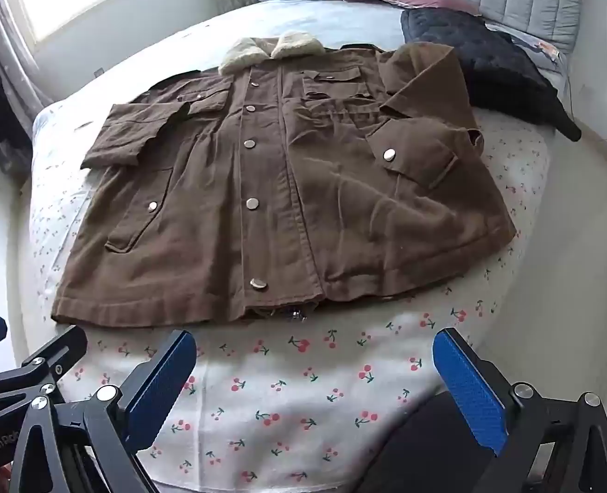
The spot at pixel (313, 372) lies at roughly 22.3 centimetres from the camera.
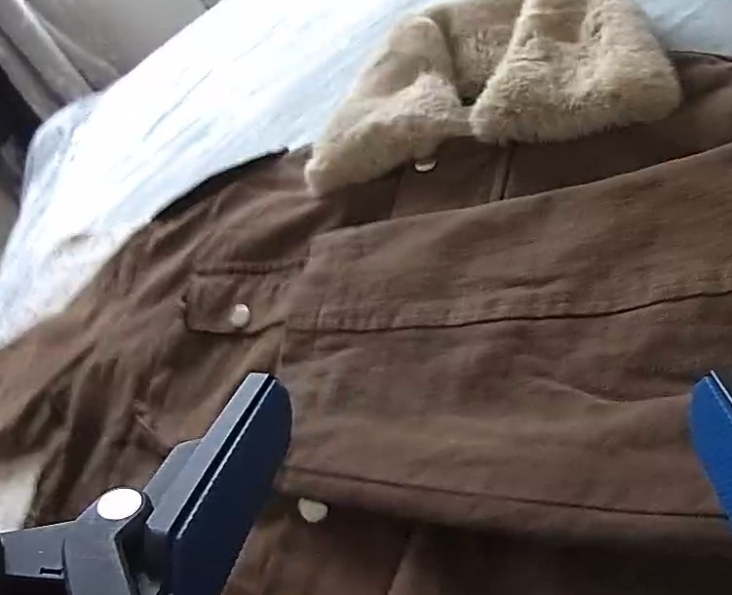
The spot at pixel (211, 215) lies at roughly 49.0 centimetres from the camera.
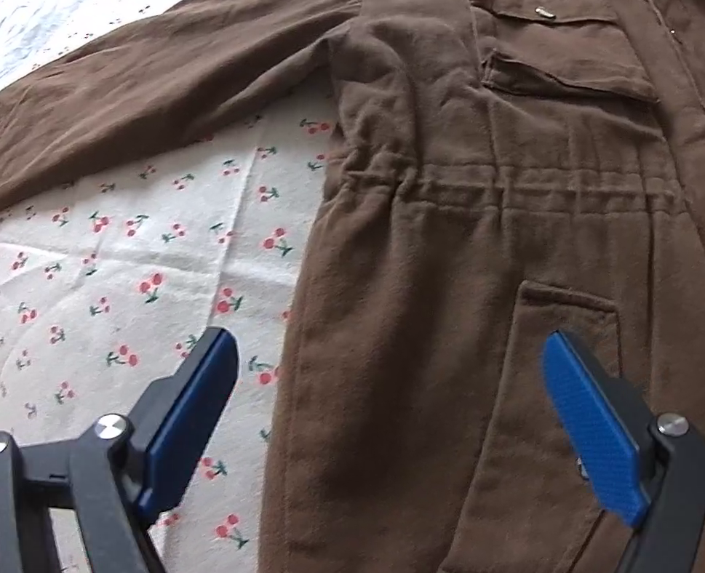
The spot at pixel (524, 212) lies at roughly 20.4 centimetres from the camera.
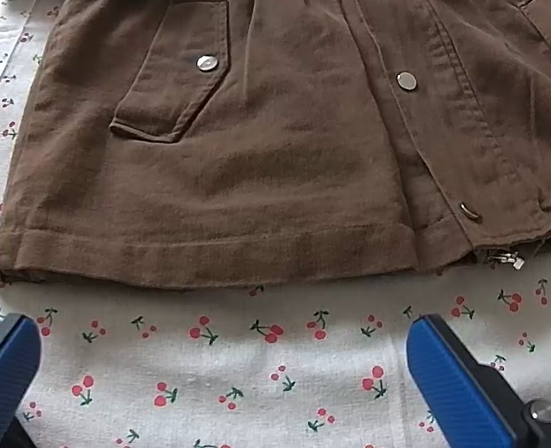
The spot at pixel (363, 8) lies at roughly 31.8 centimetres from the camera.
